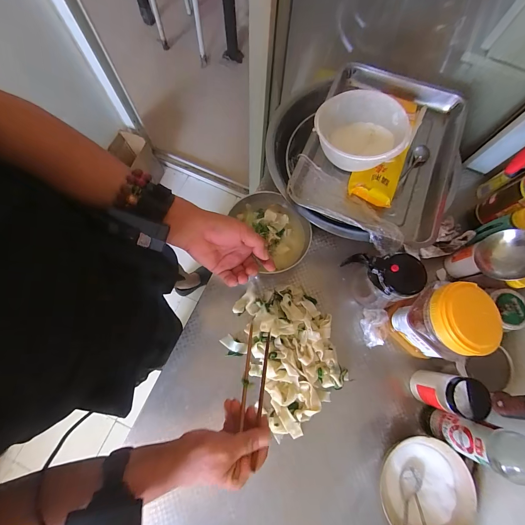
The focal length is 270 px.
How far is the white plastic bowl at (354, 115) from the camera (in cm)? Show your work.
Edge pixels: (314, 130), (412, 130)
Real size ≈ 18.9 cm
Apparent size = 412 - 314 = 98 px
Depth = focal length · real size / apparent size = 270 · 18.9 / 98 = 52.1 cm
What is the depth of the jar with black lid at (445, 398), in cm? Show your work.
Edge pixels: (409, 378), (491, 406)
Real size ≈ 15.5 cm
Apparent size = √((491 - 409)² + (406 - 378)²) = 87 px
Depth = focal length · real size / apparent size = 270 · 15.5 / 87 = 48.1 cm
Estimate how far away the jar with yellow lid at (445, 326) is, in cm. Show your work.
Edge pixels: (390, 322), (502, 322)
Real size ≈ 20.5 cm
Apparent size = 502 - 390 = 112 px
Depth = focal length · real size / apparent size = 270 · 20.5 / 112 = 49.4 cm
